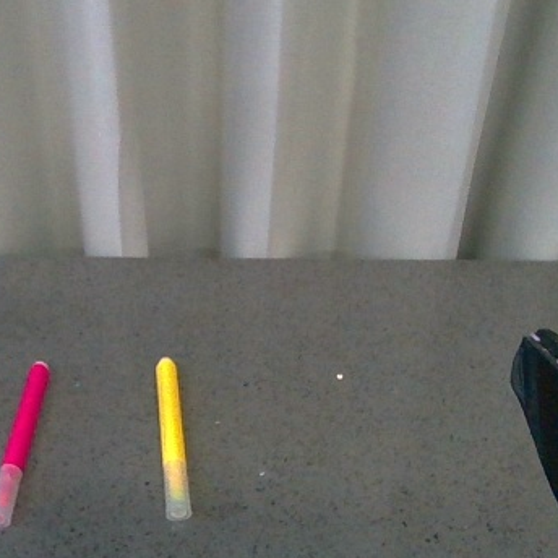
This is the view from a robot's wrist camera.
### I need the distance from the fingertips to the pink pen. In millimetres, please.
Approximately 380 mm.

